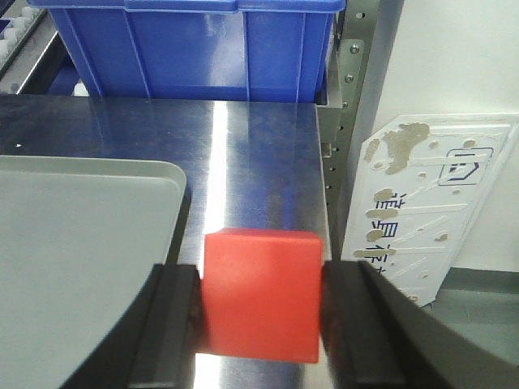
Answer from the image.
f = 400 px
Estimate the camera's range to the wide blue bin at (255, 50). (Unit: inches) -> Approximately 20 inches.
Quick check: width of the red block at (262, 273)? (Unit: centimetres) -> Probably around 3 centimetres.
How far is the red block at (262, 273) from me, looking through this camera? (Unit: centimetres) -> That's 11 centimetres.
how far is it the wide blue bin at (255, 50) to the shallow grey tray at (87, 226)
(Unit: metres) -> Roughly 0.29 metres in a straight line.
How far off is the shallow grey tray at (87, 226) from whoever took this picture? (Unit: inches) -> Approximately 15 inches.
